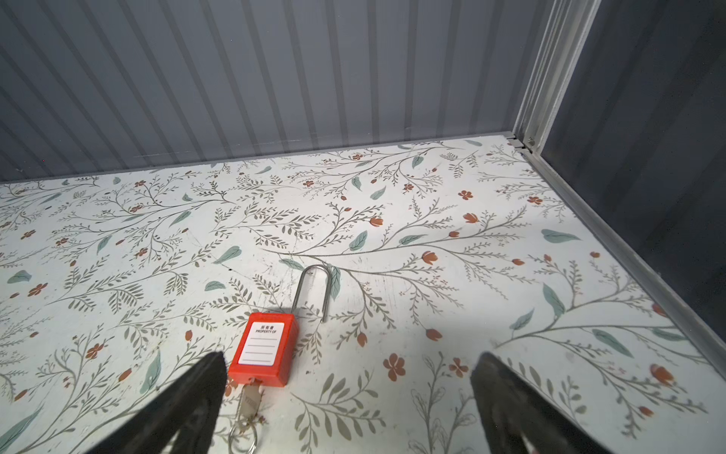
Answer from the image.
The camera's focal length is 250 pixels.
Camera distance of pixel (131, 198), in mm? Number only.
401
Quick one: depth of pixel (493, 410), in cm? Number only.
8.9
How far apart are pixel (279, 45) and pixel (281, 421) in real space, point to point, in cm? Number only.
42.7
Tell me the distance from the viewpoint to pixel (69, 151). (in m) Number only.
0.500
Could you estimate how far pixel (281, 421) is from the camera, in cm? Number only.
17.5
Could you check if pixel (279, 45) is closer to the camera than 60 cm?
Yes.
